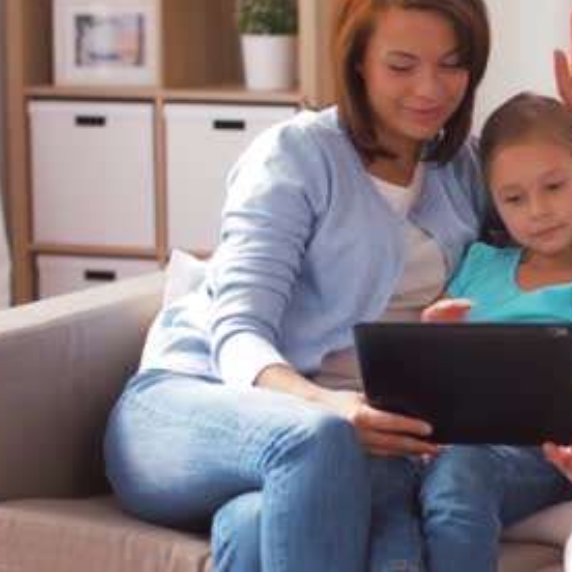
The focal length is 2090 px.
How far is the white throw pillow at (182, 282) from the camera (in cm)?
276.6
